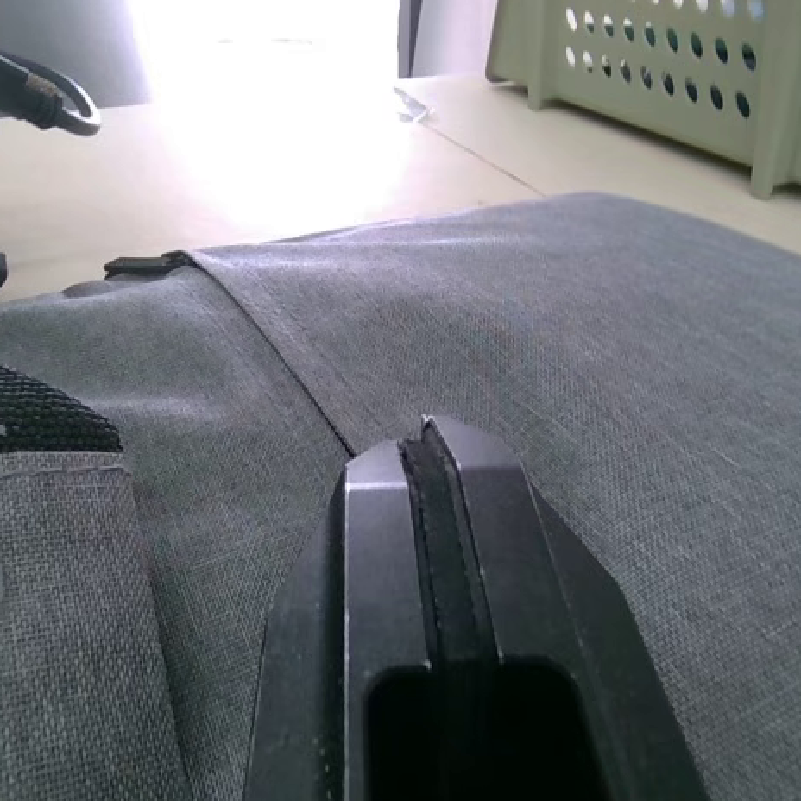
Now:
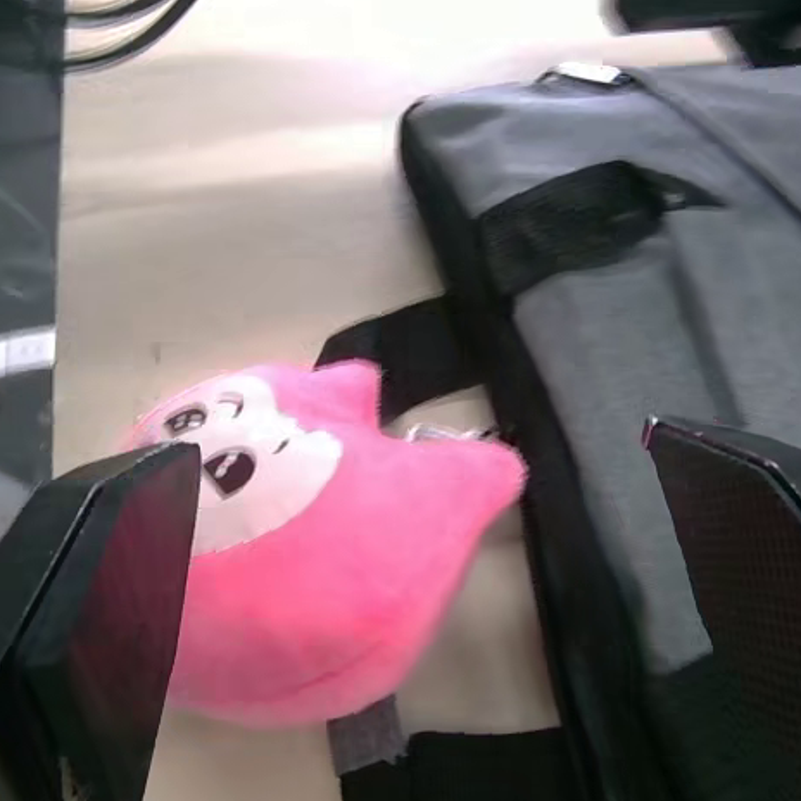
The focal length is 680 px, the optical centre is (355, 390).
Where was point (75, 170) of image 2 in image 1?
out of view
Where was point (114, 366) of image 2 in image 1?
out of view
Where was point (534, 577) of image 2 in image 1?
out of view
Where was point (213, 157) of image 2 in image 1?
out of view
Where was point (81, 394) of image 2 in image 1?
out of view
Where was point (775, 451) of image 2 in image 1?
on the gripper
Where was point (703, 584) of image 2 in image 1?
on the gripper
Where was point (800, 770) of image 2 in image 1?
on the gripper
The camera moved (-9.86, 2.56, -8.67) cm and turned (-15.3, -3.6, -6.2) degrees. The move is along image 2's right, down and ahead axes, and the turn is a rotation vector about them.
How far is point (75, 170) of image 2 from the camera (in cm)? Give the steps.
Same point in image 1: out of view, so can't triangulate
Depth ≈ 28.5 cm
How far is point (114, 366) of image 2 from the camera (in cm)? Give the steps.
Same point in image 1: out of view, so can't triangulate
Depth ≈ 22.1 cm
